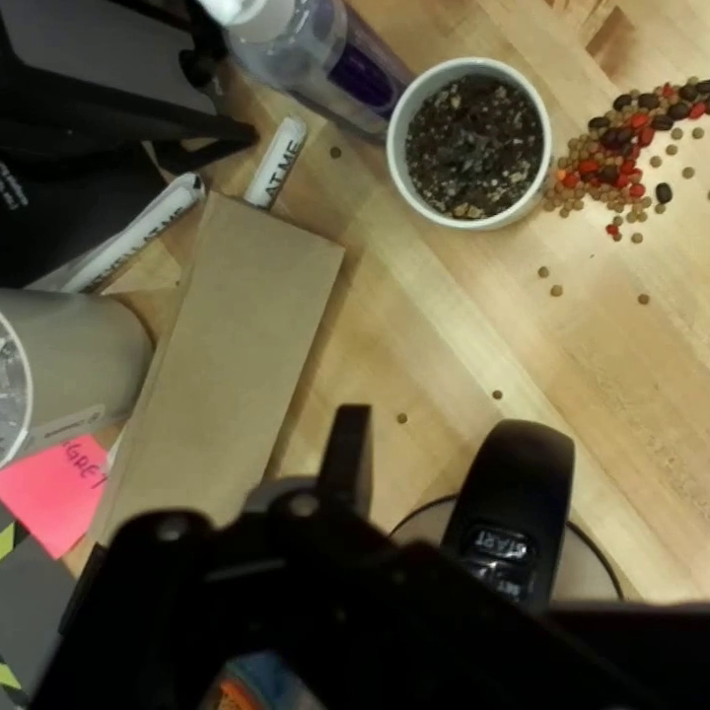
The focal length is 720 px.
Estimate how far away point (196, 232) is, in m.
0.413
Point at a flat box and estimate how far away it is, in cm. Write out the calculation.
Location: (231, 344)
Edge pixels: (151, 366), (285, 416)
Span in pixels = sqrt((285 - 151)^2 + (416 - 366)^2) = 143 px
Physical span: about 8.5 cm
Distance = focal length * physical span / span in pixels = 720 * 8.5 / 143 = 42.8 cm
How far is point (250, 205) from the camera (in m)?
0.411
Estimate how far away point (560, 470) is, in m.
0.261
